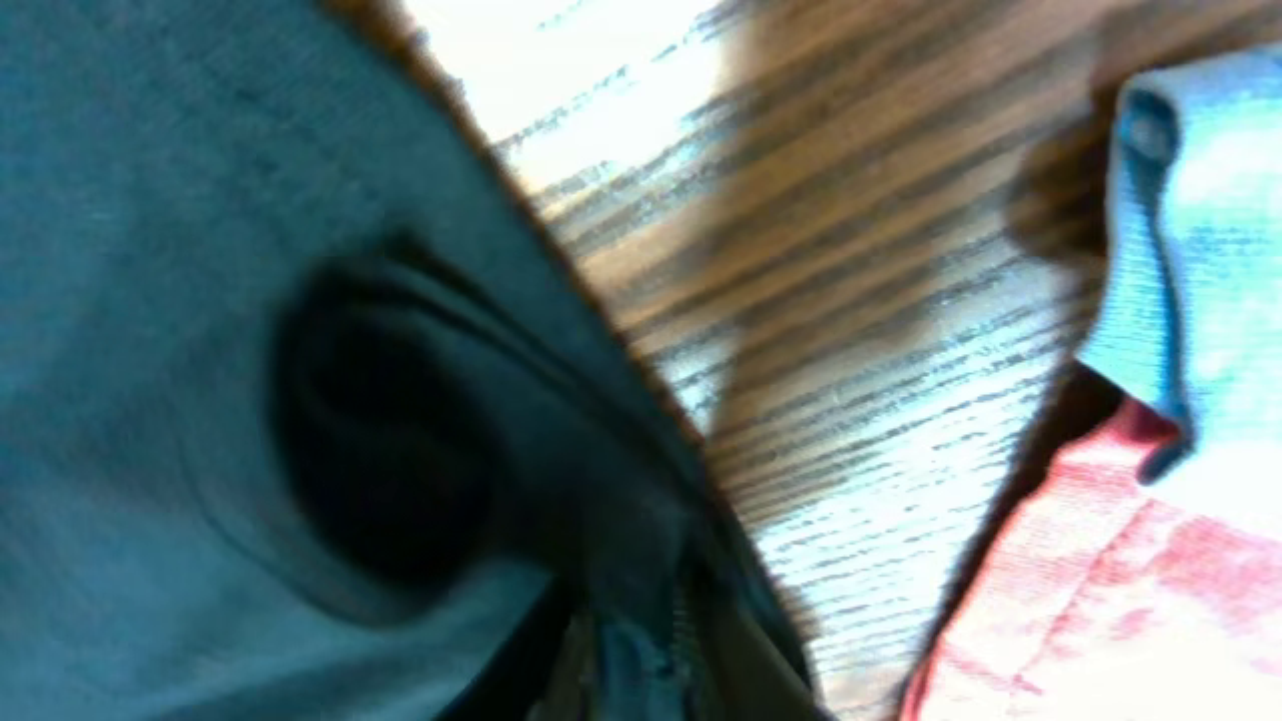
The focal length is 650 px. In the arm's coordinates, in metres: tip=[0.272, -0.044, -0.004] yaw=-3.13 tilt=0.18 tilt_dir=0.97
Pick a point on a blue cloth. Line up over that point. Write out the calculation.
Blue cloth: pixel (1186, 337)
Where the gripper would land: (633, 596)
Gap right in the image: about 0.048 m
Gap up in the image: about 0.053 m
Image right, in the arm's axes = (cos(yaw), sin(yaw)) = (cos(-3.13), sin(-3.13)) = (-1.000, -0.012)
Image up, in the arm's axes = (-sin(yaw), cos(yaw)) = (0.012, -1.000)
Move = gap right * image right + gap up * image up = 0.048 * (-1.000, -0.012) + 0.053 * (0.012, -1.000) = (-0.047, -0.054) m
New position = tip + move = (0.272, -0.044) + (-0.047, -0.054) = (0.225, -0.098) m
Length of the move = sqrt((-0.047)^2 + (-0.054)^2) = 0.072 m
Already lined up (within 0.02 m)? 0.072 >= 0.02, so no
